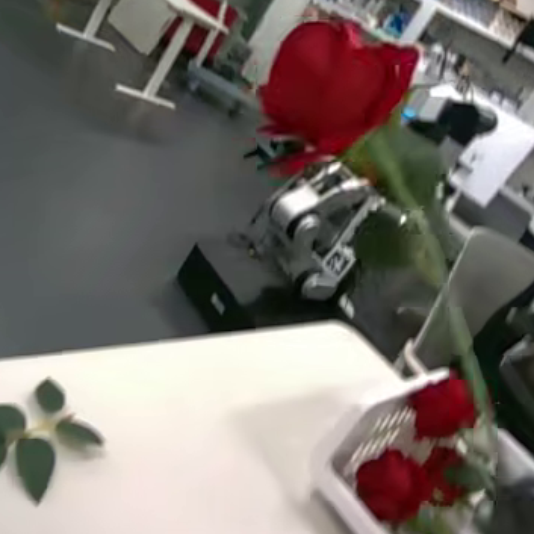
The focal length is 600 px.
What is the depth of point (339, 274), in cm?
198.9
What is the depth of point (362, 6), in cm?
617.9
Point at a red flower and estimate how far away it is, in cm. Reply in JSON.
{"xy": [394, 487], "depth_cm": 62.2}
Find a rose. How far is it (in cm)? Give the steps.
Location: (442, 463)
Endpoints: (441, 446), (450, 506)
Size in the image = √((450 − 441)² + (506 − 446)²) = 61 px
Physical size ≈ 7.1 cm
Distance from the camera = focal length × physical size / size in the image = 600 × 7.1 / 61 = 69.8 cm
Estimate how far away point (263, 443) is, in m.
0.673
